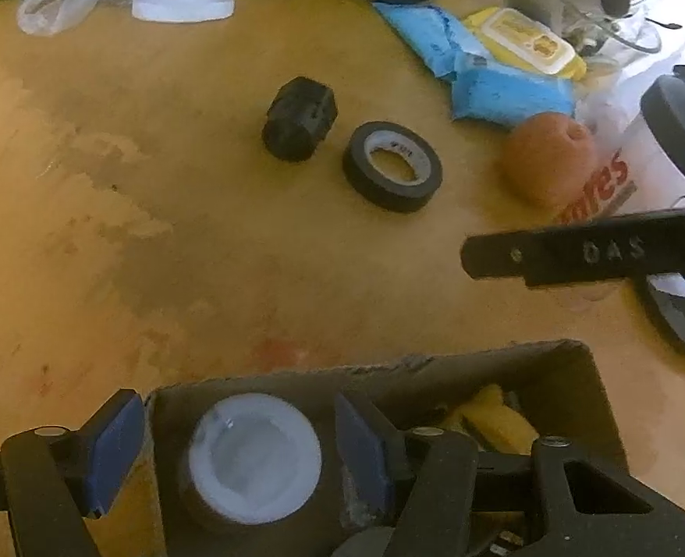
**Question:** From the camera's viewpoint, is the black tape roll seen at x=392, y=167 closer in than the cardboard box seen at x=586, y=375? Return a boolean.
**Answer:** false

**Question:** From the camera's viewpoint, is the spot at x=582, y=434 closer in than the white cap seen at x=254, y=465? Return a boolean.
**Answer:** false

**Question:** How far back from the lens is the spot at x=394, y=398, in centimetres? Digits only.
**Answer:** 27.8

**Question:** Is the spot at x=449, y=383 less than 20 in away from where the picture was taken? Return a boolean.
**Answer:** true

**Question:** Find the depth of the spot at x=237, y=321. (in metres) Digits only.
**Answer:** 0.321

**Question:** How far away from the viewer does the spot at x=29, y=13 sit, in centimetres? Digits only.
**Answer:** 37.4

